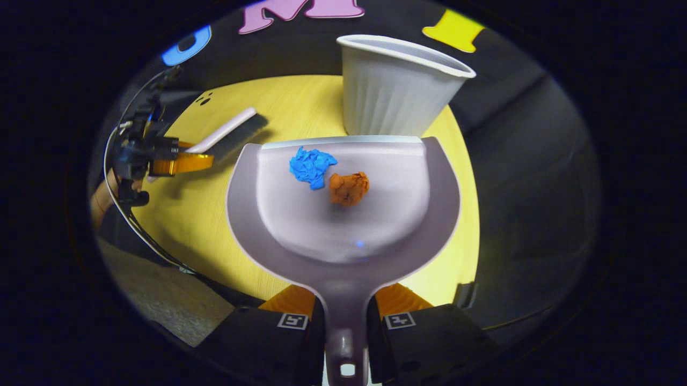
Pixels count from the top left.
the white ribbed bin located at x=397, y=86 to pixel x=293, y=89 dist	40.0cm
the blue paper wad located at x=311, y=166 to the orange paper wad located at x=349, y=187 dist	4.6cm
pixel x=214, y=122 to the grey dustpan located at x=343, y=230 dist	53.7cm
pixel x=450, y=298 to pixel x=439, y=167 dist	30.0cm
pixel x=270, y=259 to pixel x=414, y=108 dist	28.3cm
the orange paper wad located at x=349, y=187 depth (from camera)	16.5cm
